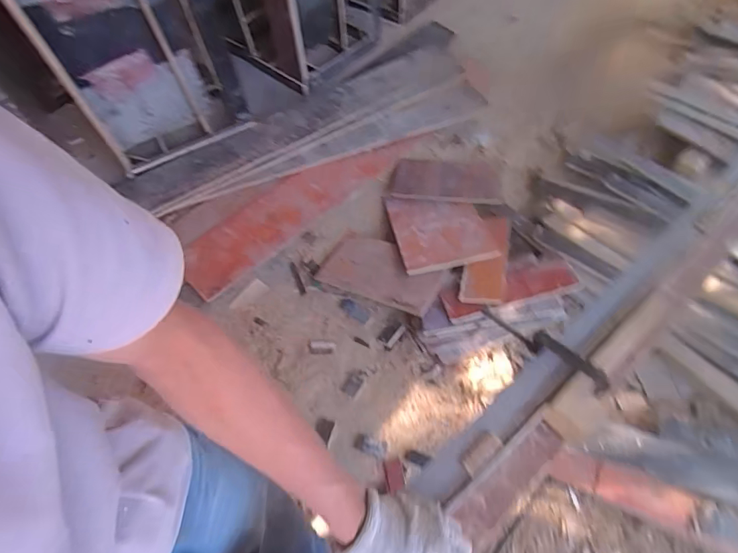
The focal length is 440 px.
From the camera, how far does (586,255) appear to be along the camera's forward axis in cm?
157.1

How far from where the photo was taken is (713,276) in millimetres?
1403

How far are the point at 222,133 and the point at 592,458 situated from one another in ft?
6.541

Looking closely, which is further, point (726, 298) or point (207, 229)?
point (207, 229)

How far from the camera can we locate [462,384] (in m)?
1.430

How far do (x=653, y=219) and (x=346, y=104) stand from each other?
1.453 meters

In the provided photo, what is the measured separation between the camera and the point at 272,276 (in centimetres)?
177.9

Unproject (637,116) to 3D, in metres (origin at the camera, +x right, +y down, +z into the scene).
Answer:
(1.153, -0.690, 1.853)

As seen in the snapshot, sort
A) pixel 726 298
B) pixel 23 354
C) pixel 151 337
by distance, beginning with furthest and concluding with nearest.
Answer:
pixel 726 298 > pixel 151 337 > pixel 23 354

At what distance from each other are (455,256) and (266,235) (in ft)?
2.613

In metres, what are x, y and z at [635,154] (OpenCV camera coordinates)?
(1.140, -0.519, 1.841)

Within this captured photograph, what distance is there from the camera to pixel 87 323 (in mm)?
241

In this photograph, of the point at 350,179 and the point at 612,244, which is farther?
the point at 350,179

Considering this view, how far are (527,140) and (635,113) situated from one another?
18.21 inches

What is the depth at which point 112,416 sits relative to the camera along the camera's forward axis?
426mm

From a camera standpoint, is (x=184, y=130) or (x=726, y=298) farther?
(x=184, y=130)

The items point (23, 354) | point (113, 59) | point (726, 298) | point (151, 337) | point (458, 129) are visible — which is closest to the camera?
point (23, 354)

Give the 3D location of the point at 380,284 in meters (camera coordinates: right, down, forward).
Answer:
(0.044, 0.029, 1.648)

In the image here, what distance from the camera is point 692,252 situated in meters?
0.739

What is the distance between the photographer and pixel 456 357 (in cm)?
147.1

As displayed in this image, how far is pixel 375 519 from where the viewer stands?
0.434 meters

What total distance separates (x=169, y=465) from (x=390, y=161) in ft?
5.793

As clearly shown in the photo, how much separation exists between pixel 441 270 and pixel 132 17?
151.5 centimetres
